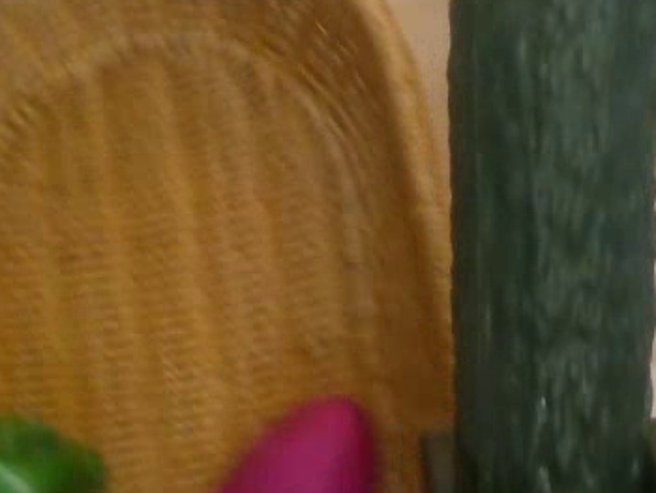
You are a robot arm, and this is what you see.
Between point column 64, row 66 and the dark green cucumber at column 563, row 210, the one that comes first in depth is the dark green cucumber at column 563, row 210.
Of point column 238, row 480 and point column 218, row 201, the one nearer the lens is point column 238, row 480.
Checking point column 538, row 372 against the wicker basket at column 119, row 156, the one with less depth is point column 538, row 372.
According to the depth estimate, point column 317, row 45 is 0.394 meters from the camera.
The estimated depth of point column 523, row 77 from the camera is 0.152 meters.
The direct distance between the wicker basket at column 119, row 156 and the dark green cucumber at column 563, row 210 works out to 0.297 meters.
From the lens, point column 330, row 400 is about 0.364 meters away.
